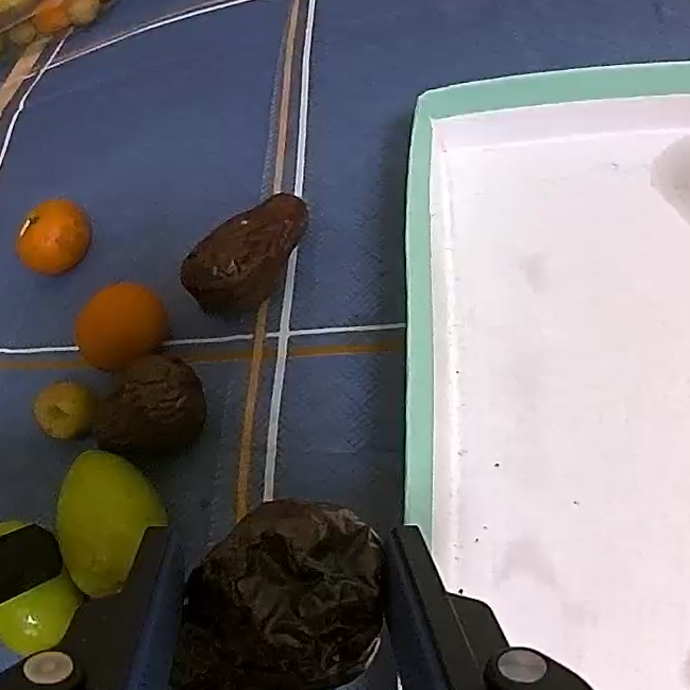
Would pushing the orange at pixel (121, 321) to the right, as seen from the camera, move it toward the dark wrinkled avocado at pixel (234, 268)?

yes

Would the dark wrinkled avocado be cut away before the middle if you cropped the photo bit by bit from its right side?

no

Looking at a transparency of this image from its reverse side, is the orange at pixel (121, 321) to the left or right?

right

